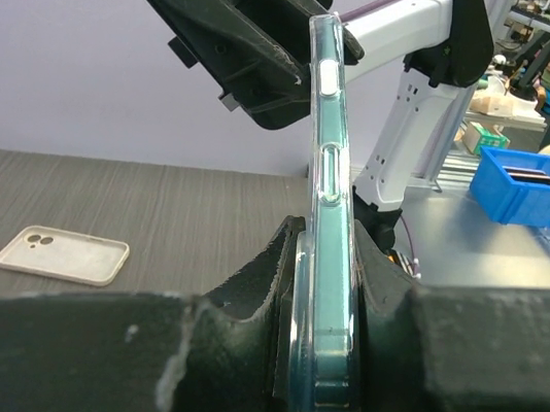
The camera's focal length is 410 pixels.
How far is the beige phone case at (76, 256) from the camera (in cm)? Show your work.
Actual span ≈ 15.6 cm
Opposite edges: (9, 244), (121, 265)
Span in pixels = √((121 - 9)² + (265 - 244)²) = 114 px
Depth = focal length × actual span / span in pixels = 410 × 15.6 / 114 = 56.1 cm
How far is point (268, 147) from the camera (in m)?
0.854
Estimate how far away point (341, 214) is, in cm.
9.0
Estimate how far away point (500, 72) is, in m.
1.406
